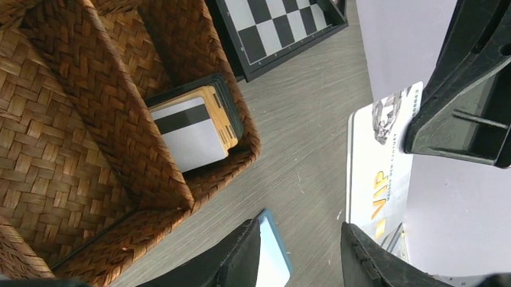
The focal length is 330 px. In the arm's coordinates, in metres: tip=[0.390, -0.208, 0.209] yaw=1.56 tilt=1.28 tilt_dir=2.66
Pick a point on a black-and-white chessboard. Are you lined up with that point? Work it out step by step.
Black-and-white chessboard: pixel (274, 27)
Going straight down, the gripper lands at: (93, 228)
Offset right in the image ≈ 0.160 m
Offset up in the image ≈ 0.246 m
Image right, in the arm's axes = (cos(yaw), sin(yaw)) = (cos(1.56), sin(1.56)) = (0.011, 1.000)
Image up, in the arm's axes = (-sin(yaw), cos(yaw)) = (-1.000, 0.011)
Move = offset right × image right + offset up × image up = 0.160 × (0.011, 1.000) + 0.246 × (-1.000, 0.011) = (-0.244, 0.163) m
Target = tip + move = (0.390, -0.208) + (-0.244, 0.163) = (0.146, -0.045) m
Distance to move = √((-0.244)² + 0.163²) = 0.293 m
Lined up (within 0.02 m)? 0.293 ≥ 0.02, so no
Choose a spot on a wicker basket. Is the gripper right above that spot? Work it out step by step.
Wicker basket: pixel (86, 196)
Going straight down, the gripper lands at: (93, 228)
Offset right in the image ≈ -0.007 m
Offset up in the image ≈ 0.025 m
Image right, in the arm's axes = (cos(yaw), sin(yaw)) = (cos(1.56), sin(1.56)) = (0.011, 1.000)
Image up, in the arm's axes = (-sin(yaw), cos(yaw)) = (-1.000, 0.011)
Move = offset right × image right + offset up × image up = -0.007 × (0.011, 1.000) + 0.025 × (-1.000, 0.011) = (-0.025, -0.007) m
Target = tip + move = (0.390, -0.208) + (-0.025, -0.007) = (0.365, -0.215) m
Distance to move = √((-0.025)² + (-0.007)²) = 0.026 m
Lined up (within 0.02 m)? 0.026 ≥ 0.02, so no
